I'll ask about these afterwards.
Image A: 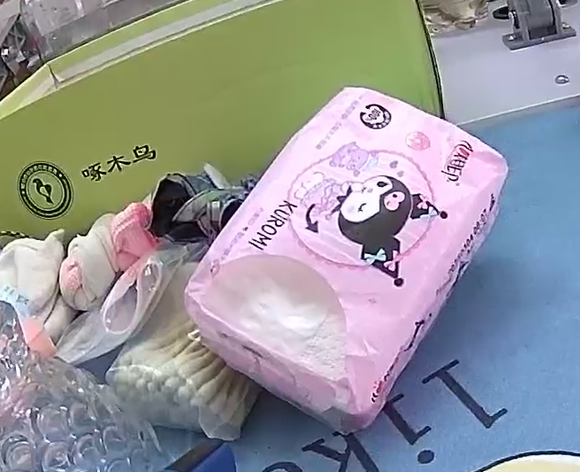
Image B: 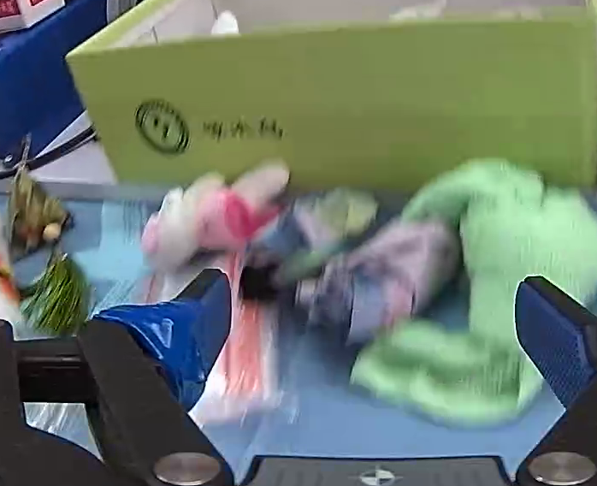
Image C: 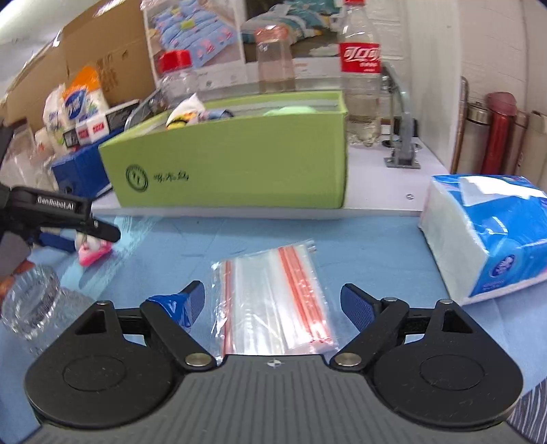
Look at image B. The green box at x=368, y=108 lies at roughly 28.0 centimeters from the camera.
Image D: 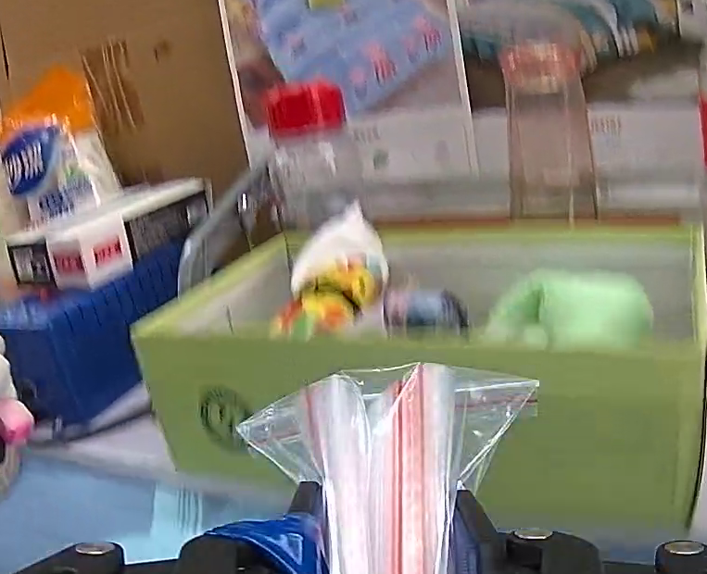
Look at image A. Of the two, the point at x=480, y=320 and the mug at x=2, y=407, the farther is the point at x=480, y=320.
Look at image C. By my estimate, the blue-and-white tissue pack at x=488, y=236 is 11.6 centimeters from the camera.
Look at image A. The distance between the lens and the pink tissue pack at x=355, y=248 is 20.4 centimeters.
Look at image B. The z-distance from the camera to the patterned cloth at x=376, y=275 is 24.6 centimeters.
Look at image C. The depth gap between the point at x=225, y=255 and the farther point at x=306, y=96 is 9.3 centimeters.
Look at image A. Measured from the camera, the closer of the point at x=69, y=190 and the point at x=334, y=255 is the point at x=334, y=255.
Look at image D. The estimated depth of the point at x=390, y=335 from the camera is 28.5 centimeters.
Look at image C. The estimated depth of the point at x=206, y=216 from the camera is 27.1 centimeters.
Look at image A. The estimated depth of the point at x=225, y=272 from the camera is 20.7 centimeters.
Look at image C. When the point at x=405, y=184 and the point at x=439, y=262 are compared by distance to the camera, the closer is the point at x=439, y=262.
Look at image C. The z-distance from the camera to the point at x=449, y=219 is 15.5 centimeters.
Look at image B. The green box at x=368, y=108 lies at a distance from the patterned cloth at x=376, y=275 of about 8.1 centimeters.
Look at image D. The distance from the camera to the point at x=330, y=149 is 47.2 centimeters.
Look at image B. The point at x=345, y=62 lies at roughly 26.9 centimeters from the camera.
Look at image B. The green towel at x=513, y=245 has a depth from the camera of 22.3 centimeters.
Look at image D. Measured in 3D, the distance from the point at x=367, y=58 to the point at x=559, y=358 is 37.5 centimeters.
